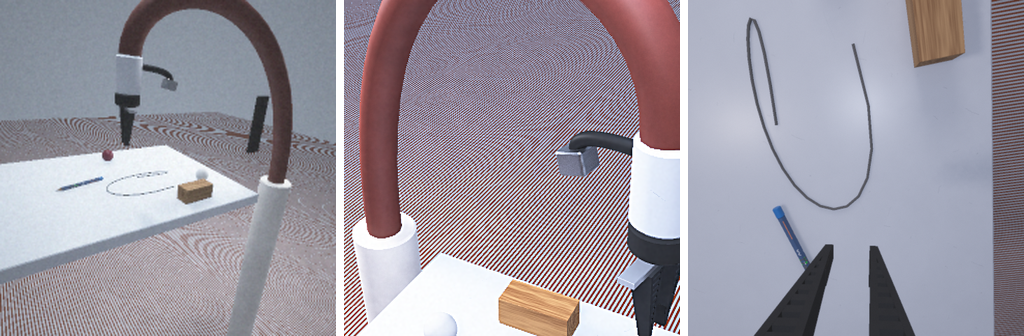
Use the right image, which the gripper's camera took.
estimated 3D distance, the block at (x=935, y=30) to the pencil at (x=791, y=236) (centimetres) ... 27.5
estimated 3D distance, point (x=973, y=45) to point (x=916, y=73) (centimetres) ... 6.2
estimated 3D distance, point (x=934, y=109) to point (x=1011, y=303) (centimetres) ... 139.8
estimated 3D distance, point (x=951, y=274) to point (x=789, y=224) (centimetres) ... 22.6
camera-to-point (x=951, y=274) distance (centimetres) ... 30.7
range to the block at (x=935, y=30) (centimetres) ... 19.6
